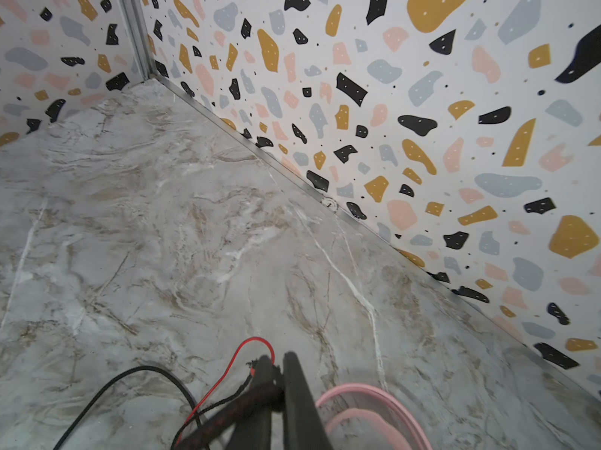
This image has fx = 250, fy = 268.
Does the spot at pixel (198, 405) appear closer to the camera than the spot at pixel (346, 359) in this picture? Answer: yep
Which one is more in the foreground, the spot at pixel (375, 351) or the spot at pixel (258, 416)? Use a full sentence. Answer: For the spot at pixel (375, 351) versus the spot at pixel (258, 416), closer to the camera is the spot at pixel (258, 416).
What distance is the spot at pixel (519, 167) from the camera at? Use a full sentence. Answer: Measured from the camera, the spot at pixel (519, 167) is 33.9 centimetres away.
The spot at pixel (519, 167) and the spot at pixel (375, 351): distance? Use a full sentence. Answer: The vector from the spot at pixel (519, 167) to the spot at pixel (375, 351) has a length of 30.3 centimetres.
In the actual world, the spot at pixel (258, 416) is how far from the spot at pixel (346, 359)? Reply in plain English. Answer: Straight-line distance, the spot at pixel (258, 416) to the spot at pixel (346, 359): 36.3 centimetres.
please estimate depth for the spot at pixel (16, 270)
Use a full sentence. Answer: In this image, the depth of the spot at pixel (16, 270) is roughly 33.6 centimetres.
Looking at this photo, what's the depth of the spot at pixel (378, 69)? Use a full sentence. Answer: The depth at the spot at pixel (378, 69) is 35.6 centimetres.
